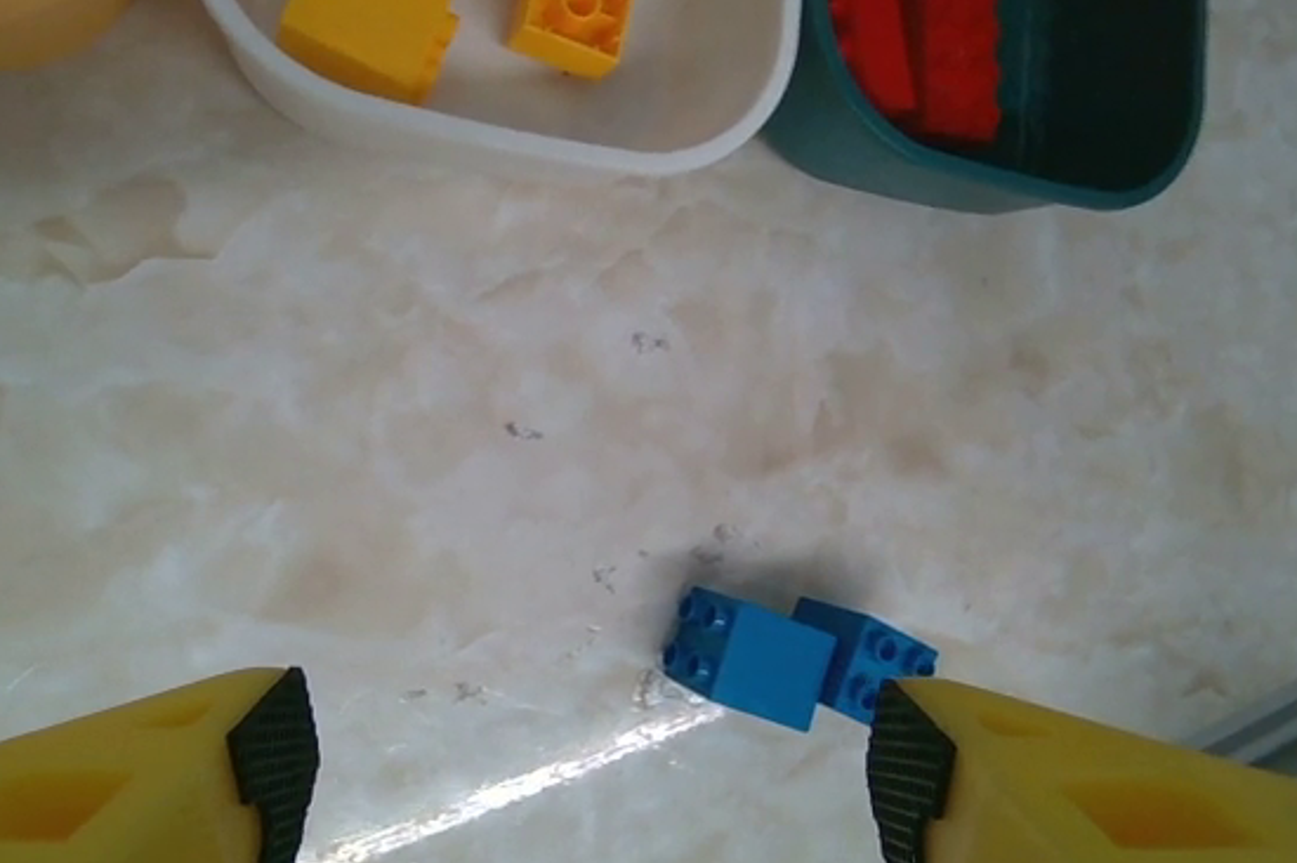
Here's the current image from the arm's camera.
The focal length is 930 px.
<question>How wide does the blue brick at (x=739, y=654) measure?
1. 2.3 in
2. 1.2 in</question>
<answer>2</answer>
